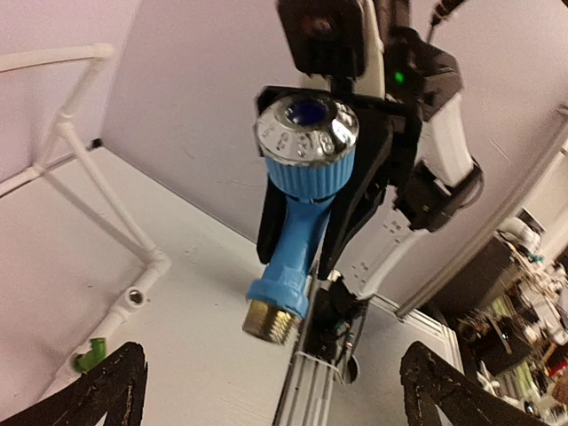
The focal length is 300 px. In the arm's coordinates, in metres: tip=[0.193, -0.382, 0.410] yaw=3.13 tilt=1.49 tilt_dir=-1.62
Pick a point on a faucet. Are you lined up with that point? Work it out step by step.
Faucet: pixel (302, 231)
Going straight down, the gripper lands: below the image
Error right in the image ≈ 0.000 m
Error up in the image ≈ 0.051 m
Image right, in the arm's axes = (cos(yaw), sin(yaw)) = (cos(3.13), sin(3.13)) = (-1.000, 0.012)
Image up, in the arm's axes = (-sin(yaw), cos(yaw)) = (-0.012, -1.000)
Move = error right * image right + error up * image up = 0.000 * (-1.000, 0.012) + 0.051 * (-0.012, -1.000) = (-0.001, -0.051) m
Target = tip + move = (0.193, -0.382) + (-0.001, -0.051) = (0.192, -0.433) m
Distance to move = sqrt((-0.001)^2 + (-0.051)^2) = 0.051 m
Lined up (within 0.02 m)? 0.051 >= 0.02, so no
